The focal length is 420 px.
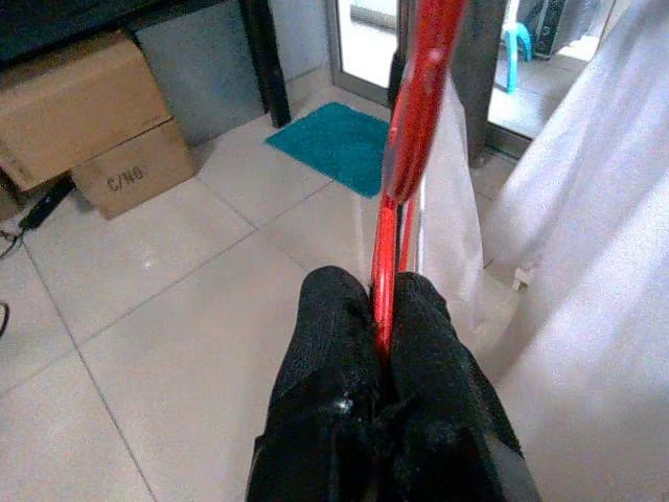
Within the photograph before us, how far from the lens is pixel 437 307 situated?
85mm

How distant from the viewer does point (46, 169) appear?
42.97 inches

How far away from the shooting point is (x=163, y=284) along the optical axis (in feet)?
3.56

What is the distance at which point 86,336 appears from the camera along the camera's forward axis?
100.5cm

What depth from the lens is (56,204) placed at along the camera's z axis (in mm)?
1342

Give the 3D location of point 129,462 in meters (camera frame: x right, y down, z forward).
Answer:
(-0.408, 0.428, 0.821)

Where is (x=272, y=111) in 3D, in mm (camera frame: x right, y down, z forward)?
(-223, -469, 1469)

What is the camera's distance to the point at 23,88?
1007mm

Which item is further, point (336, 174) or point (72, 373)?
point (336, 174)

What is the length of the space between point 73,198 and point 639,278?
1.53m

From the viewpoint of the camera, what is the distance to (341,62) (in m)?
1.58

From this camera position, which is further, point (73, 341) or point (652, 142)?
point (73, 341)

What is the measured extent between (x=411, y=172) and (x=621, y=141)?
0.26 m

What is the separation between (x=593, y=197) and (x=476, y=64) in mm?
842

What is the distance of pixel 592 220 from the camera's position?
0.29 meters

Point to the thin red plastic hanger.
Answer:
(407, 135)

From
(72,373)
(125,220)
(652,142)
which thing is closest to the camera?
(652,142)

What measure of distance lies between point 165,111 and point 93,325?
0.62 metres
